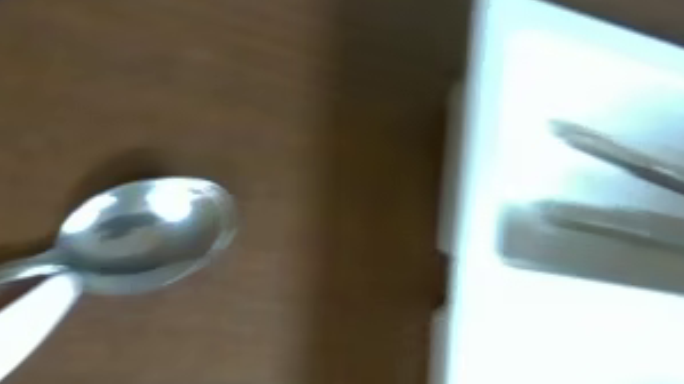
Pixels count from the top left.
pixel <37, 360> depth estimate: 0.25 metres
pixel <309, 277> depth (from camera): 0.31 metres
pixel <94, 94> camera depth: 0.28 metres
